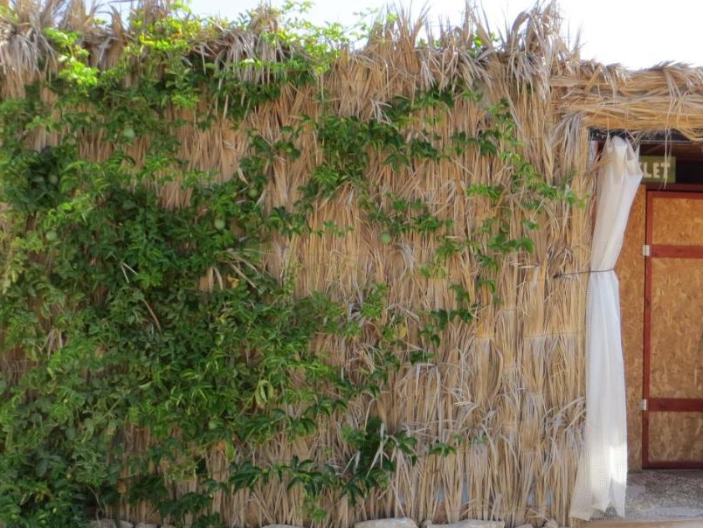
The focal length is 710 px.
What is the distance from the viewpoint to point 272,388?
3463 mm

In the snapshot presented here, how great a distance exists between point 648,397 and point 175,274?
4061 millimetres

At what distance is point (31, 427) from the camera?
11.4 ft

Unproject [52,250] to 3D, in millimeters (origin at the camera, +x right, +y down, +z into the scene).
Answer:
(-1453, -65, 3449)

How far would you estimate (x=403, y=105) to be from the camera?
12.3ft

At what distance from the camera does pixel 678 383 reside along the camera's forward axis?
5765 mm

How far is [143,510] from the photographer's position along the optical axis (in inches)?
144

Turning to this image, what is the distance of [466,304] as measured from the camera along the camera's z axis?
3830mm

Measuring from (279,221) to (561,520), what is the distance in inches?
89.0

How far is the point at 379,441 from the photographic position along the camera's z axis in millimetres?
3698

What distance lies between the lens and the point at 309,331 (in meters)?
3.60

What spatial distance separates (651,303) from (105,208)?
4326 millimetres

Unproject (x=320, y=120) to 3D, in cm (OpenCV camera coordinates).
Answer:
(-16, -75, 374)

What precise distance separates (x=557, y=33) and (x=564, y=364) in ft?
5.89

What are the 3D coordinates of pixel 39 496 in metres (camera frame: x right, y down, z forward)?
(-1.52, 1.13, 3.41)

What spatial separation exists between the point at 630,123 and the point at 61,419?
3.43 meters

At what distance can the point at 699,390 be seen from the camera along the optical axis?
18.9 ft

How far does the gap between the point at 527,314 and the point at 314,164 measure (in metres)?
1.41
